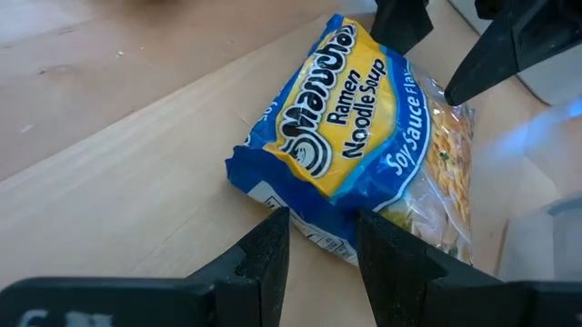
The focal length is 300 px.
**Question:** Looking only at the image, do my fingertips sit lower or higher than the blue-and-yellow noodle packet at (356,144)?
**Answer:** lower

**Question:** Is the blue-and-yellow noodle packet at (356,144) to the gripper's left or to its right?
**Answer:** right

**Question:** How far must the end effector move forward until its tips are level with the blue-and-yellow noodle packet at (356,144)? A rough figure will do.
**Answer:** approximately 2 centimetres

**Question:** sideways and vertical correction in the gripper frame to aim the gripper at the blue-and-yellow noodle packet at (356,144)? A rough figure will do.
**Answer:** right by 2 centimetres, up by 2 centimetres

